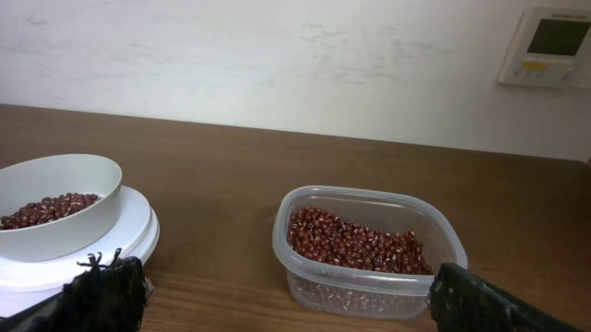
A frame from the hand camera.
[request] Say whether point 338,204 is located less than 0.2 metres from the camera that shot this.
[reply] no
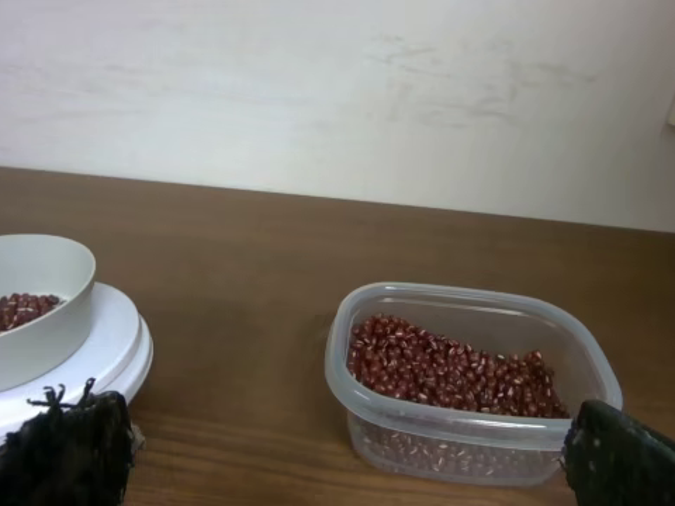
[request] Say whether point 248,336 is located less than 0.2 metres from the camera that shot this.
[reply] no
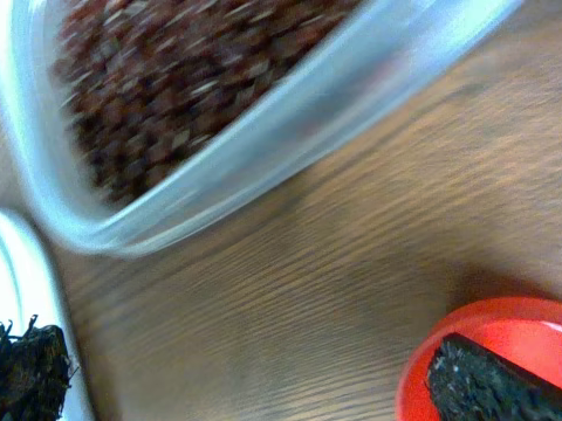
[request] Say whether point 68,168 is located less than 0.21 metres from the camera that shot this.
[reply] yes
